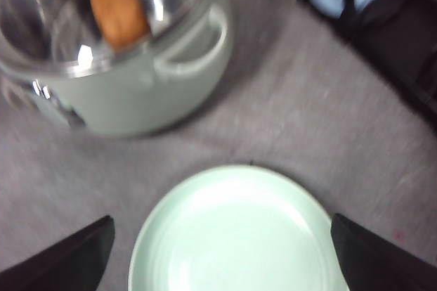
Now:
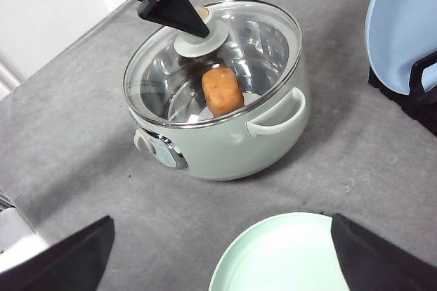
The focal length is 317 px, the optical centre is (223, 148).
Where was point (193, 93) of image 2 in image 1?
[81, 18]
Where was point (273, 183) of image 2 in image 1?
[196, 132]
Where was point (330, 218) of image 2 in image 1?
[261, 171]
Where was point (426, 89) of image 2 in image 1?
[358, 8]
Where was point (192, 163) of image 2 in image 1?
[91, 120]
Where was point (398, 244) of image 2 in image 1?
[329, 188]
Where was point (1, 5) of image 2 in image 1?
out of view
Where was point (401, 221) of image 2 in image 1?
[332, 163]
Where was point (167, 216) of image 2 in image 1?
[71, 184]
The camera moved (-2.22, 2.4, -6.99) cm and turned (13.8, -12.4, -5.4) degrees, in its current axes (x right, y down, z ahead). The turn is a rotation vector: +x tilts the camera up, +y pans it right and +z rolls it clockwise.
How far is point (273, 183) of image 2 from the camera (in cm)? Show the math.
Same point in image 1: (196, 132)
Lens distortion: small
Without the rotation = (196, 132) rotated by (-13.8, 12.4, 5.4) degrees = (263, 210)
Disparity in y = 210 − 183 = 27 px
Pixels from centre = 210 − 148 = 62 px
Depth = (focal length × move down − pixels from centre × move ahead) / disparity = (317 × 2.4 − 62 × (-6.99)) / 27 = (760.8 − (-433.38)) / 27 = 1194.18 / 27 = 44.2 cm
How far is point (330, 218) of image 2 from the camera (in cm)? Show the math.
Same point in image 1: (261, 171)
Lens distortion: small
Without the rotation = (261, 171) rotated by (-13.8, 12.4, 5.4) degrees = (331, 262)
Disparity in y = 262 − 218 = 44 px
Pixels from centre = 262 − 148 = 114 px
Depth = (focal length × move down − pixels from centre × move ahead) / disparity = (317 × 2.4 − 114 × (-6.99)) / 44 = (760.8 − (-796.86)) / 44 = 1557.66 / 44 = 35.4 cm
